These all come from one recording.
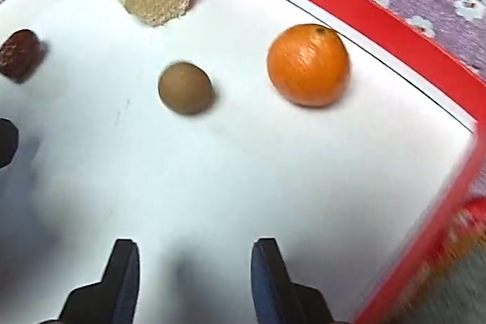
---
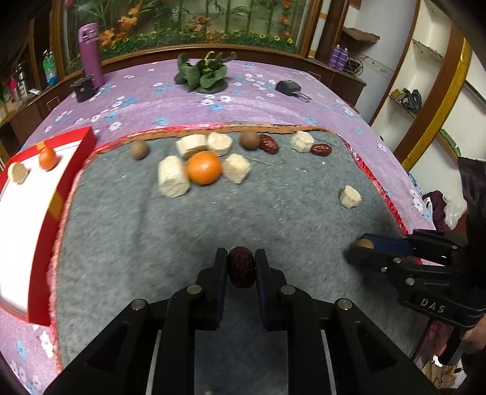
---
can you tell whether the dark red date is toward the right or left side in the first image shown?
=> left
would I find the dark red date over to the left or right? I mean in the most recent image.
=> right
